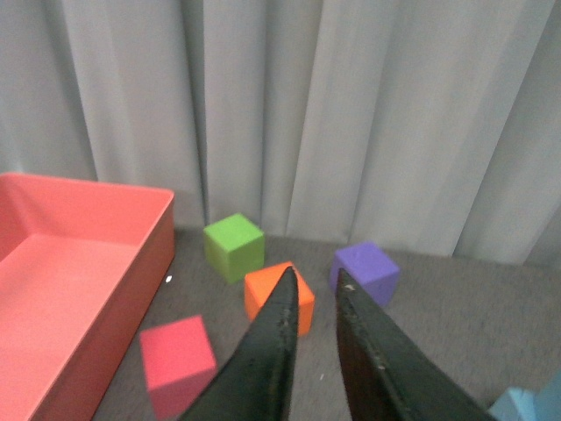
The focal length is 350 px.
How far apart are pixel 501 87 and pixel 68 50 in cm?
54.0

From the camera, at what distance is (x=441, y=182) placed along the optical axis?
48.4cm

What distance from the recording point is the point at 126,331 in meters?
0.383

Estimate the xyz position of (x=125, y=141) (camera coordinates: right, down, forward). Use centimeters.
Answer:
(-21.5, -10.3, 48.6)

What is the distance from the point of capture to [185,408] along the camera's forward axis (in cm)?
33.6

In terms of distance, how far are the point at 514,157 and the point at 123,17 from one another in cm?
52.1

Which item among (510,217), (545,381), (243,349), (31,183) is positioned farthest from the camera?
(510,217)

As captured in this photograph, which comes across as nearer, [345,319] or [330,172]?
[345,319]

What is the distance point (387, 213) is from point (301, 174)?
14.6 cm

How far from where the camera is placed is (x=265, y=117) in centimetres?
47.0

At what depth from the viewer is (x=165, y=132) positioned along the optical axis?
1.554 feet

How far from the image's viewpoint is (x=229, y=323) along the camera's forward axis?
1.390 feet

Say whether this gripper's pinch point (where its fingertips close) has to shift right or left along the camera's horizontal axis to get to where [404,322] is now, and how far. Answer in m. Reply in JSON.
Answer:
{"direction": "right", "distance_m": 0.148}

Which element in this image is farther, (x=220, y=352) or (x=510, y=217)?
(x=510, y=217)

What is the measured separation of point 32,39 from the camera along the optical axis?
44.0 cm

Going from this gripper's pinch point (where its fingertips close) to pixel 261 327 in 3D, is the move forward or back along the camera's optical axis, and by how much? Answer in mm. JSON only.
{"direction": "back", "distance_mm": 28}

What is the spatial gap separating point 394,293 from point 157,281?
1.050 ft

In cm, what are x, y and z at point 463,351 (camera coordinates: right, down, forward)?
(21.8, 16.1, 41.2)

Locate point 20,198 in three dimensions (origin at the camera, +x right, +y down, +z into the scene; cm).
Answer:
(-36.0, -2.4, 48.1)

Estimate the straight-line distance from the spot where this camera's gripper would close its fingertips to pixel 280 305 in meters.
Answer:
0.024

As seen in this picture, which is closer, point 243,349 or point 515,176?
point 243,349

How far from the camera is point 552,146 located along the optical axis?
0.443m

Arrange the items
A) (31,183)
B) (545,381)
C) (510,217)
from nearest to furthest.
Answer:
(545,381), (31,183), (510,217)

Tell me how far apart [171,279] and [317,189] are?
240 millimetres

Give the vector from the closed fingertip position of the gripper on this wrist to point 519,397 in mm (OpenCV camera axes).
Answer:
(200, 142, 203)

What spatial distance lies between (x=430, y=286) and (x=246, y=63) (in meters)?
0.391

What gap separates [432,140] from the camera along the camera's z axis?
0.447m
